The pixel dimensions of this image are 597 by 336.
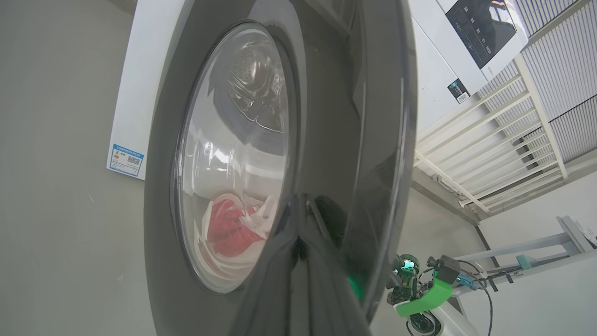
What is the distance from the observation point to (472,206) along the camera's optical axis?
7.901ft

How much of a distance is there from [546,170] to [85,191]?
3.37 m

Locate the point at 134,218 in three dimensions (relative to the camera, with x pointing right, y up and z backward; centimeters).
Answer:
(-47.0, -11.2, -62.9)

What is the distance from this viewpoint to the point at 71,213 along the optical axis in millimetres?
543

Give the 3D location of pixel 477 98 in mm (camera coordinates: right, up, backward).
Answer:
(1280, 576, -1577)

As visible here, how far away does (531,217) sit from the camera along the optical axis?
2177 mm

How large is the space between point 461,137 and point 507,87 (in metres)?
0.47

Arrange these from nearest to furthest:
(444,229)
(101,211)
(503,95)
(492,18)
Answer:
(492,18)
(101,211)
(503,95)
(444,229)

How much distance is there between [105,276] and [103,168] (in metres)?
0.31

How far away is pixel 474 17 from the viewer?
0.37 meters

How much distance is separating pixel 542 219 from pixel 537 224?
68 millimetres

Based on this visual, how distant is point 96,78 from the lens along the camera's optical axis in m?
0.76

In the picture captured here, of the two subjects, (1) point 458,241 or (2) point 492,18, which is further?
(1) point 458,241

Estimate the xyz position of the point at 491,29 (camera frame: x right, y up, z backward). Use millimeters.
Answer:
(351, 273, -391)

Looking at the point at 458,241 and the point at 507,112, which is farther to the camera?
the point at 458,241

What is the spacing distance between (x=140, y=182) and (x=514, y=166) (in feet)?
9.61

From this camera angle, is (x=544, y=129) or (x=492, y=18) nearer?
(x=492, y=18)

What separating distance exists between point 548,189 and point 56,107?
11.715 ft

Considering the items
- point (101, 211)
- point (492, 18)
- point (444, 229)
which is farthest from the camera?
point (444, 229)

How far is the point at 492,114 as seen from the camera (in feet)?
5.46

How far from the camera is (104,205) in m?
0.60

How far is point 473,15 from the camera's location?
371 millimetres

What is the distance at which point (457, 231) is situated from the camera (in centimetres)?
215.5
